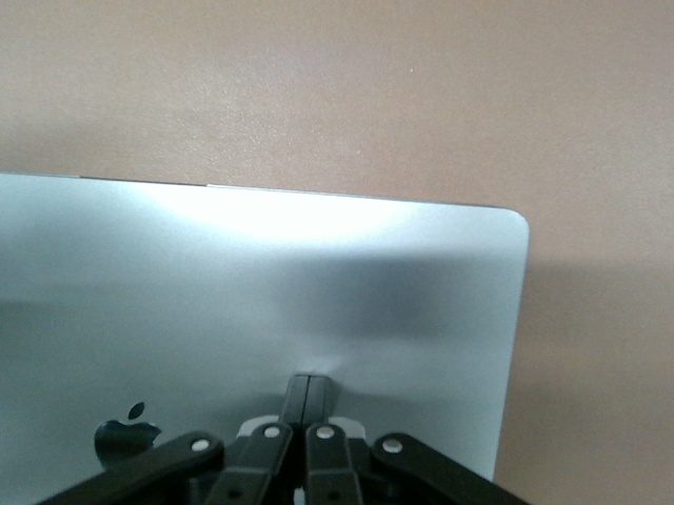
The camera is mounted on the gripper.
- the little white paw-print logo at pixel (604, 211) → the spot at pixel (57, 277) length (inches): Little white paw-print logo not found
